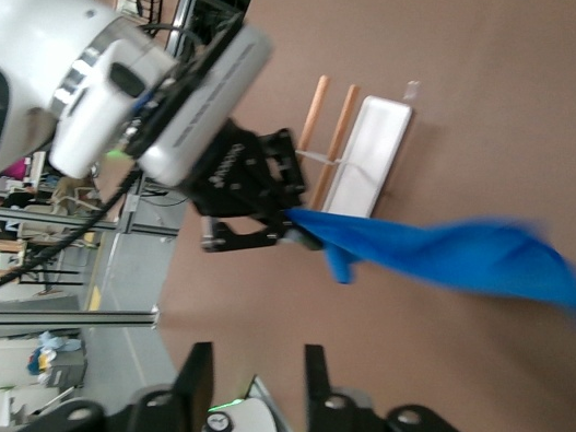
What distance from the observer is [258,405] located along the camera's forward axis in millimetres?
849

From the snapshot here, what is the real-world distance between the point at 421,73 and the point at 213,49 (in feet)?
1.53

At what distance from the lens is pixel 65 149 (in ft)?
0.95

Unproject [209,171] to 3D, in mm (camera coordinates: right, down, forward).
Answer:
(-58, -33, 313)

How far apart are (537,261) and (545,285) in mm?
32

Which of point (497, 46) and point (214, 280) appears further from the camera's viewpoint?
point (214, 280)

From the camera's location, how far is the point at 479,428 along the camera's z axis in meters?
0.52

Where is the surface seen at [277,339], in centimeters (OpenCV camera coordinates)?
(-2.2, 25.3, 86.6)

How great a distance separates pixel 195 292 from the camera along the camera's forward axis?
3.908ft

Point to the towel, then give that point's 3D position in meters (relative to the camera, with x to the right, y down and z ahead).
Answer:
(460, 259), at (0.141, 0.036, 0.345)

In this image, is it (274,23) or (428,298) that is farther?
(274,23)

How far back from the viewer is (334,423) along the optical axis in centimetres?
10.7

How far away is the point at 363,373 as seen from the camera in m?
0.68

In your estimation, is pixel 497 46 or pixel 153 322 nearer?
pixel 497 46

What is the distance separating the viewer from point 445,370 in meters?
0.57

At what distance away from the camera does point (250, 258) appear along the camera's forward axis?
3.233 ft

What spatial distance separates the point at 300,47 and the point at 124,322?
3.116 ft

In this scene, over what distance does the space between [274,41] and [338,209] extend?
1.656ft
